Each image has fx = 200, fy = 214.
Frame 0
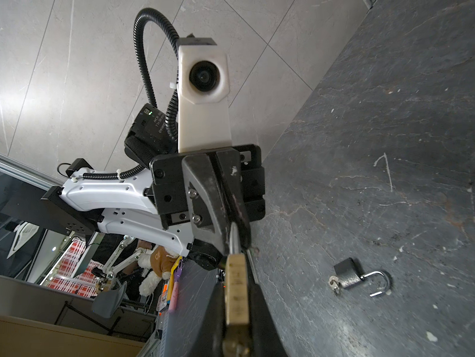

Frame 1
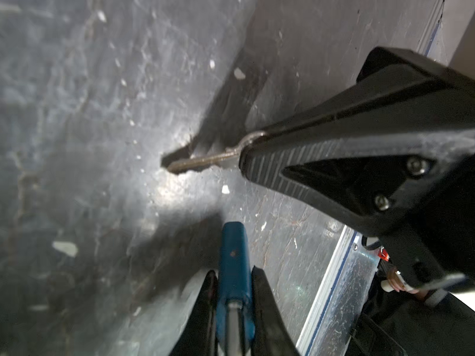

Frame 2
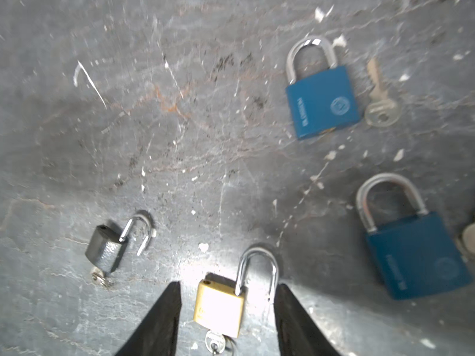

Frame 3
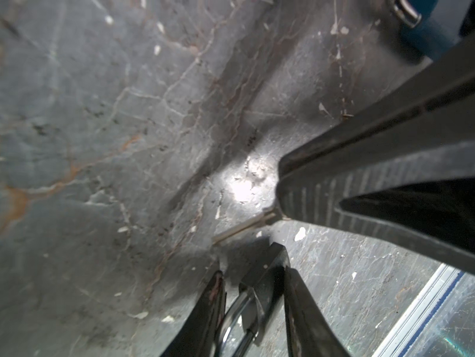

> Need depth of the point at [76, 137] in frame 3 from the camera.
66 mm
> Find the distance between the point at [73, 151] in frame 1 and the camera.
54 mm
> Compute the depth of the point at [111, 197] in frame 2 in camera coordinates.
186 mm
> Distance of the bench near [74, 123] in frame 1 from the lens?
53 mm
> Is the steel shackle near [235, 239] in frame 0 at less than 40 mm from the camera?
no
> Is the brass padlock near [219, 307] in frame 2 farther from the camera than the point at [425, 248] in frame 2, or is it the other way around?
the brass padlock near [219, 307] in frame 2
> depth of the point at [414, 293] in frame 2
110 mm
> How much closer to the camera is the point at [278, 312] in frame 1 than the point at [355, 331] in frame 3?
106 mm
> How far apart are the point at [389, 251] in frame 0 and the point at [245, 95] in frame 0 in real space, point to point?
563 mm
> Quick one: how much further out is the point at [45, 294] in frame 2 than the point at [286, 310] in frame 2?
122 mm
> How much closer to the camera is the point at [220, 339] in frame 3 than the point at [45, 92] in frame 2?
145 mm
